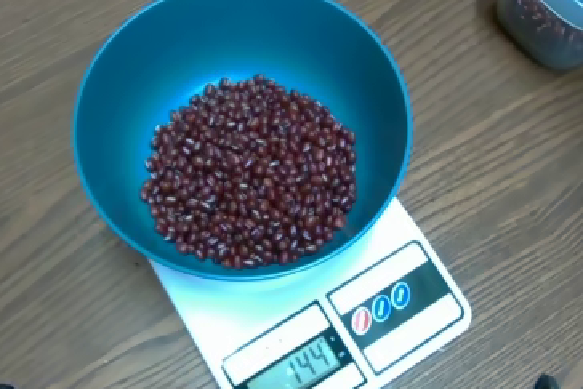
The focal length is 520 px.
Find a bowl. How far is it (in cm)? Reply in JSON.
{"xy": [234, 29], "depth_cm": 30.9}
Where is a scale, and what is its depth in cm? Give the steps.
Location: (308, 336)
Endpoints: (207, 364), (423, 238)
Apparent span = √((423 - 207)² + (364 - 238)²) = 250 px
Real span ≈ 15.3 cm
Distance from the camera = focal length × real span / apparent span = 520 × 15.3 / 250 = 31.8 cm
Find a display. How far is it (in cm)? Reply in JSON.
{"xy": [295, 373], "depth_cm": 30.4}
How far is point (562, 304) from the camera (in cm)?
33.5
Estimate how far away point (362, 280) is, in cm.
31.8
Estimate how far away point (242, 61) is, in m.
0.33
